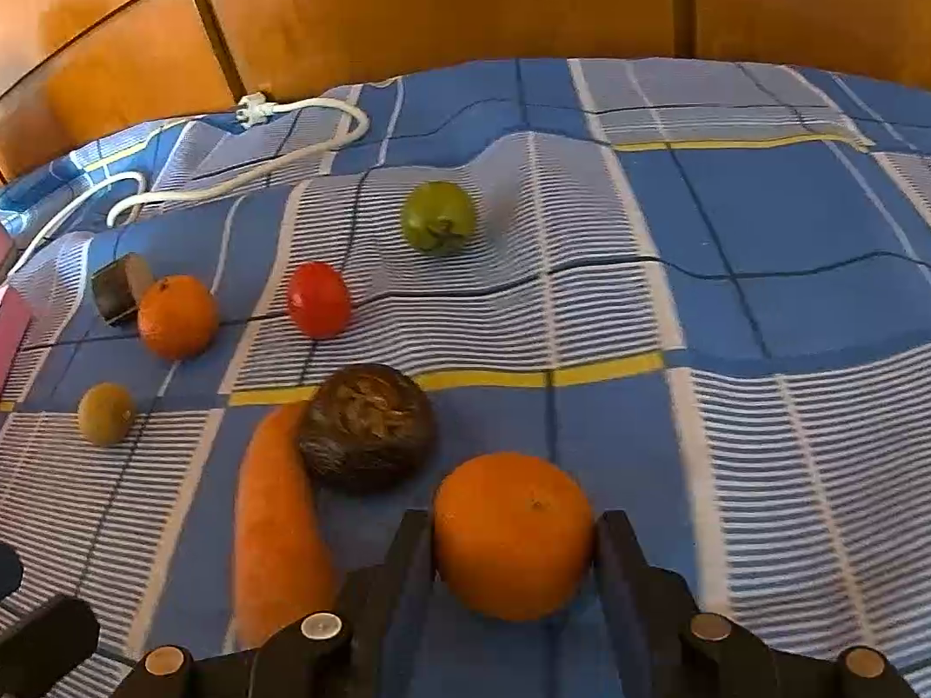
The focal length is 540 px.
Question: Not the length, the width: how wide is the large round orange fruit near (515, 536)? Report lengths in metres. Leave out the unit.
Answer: 0.034

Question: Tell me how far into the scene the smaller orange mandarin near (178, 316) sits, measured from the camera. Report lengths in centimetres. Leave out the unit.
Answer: 19.2

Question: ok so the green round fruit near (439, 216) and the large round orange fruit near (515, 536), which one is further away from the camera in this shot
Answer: green round fruit

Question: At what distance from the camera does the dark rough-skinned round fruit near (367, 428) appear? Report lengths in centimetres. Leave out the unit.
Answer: 14.5

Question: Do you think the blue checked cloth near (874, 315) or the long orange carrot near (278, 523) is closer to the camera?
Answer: long orange carrot

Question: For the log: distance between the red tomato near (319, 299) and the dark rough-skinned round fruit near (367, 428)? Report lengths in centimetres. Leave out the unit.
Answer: 6.8

